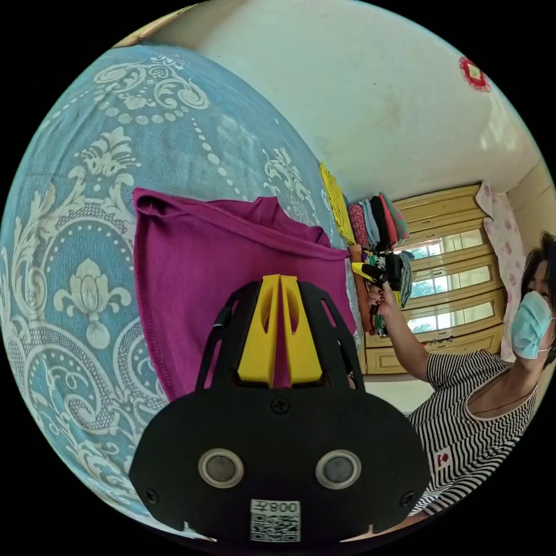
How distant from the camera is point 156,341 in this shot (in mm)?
113

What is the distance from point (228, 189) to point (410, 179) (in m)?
1.84

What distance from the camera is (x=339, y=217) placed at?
2.668ft

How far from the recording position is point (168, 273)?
0.13m

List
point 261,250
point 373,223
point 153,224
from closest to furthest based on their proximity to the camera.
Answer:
point 153,224 < point 261,250 < point 373,223

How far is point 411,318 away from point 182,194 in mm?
2312

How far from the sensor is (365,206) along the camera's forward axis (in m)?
1.27

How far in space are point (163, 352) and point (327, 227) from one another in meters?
0.69

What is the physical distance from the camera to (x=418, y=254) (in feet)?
4.91

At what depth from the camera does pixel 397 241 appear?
1.20m

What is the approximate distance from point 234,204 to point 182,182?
3.07 inches

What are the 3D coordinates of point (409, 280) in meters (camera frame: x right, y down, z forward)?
(1.094, -0.016, 1.105)

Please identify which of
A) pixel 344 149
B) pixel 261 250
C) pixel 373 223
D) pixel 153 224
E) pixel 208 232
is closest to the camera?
pixel 153 224

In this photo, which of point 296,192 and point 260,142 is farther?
point 296,192

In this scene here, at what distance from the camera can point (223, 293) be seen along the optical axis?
0.579 ft

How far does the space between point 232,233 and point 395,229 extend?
1521mm

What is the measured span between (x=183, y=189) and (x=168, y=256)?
10.0 cm

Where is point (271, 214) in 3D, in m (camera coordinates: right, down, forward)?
(-0.014, -0.122, 0.278)

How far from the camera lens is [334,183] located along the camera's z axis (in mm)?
949

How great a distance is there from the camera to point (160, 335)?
4.65 inches

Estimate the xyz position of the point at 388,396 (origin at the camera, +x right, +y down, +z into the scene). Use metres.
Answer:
(1.361, 1.417, 1.439)

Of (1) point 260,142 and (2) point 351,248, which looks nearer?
(1) point 260,142

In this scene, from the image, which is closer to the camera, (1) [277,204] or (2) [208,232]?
(2) [208,232]
